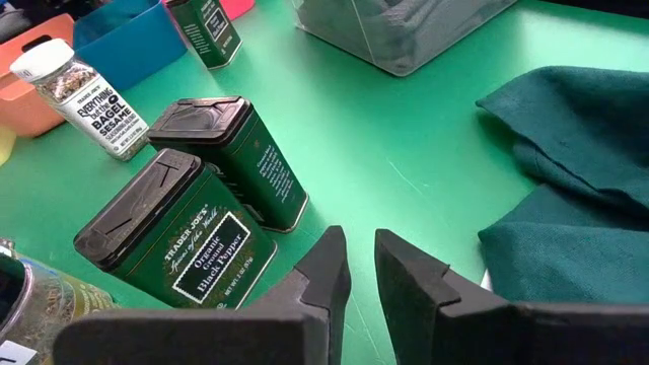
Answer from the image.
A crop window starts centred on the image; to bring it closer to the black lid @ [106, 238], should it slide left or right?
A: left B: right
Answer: A
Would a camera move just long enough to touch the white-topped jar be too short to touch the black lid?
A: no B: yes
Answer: A
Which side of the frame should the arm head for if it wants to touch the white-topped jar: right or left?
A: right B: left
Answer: B
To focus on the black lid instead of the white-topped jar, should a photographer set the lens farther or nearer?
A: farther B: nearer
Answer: B
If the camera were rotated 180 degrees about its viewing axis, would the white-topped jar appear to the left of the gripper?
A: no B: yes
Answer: A
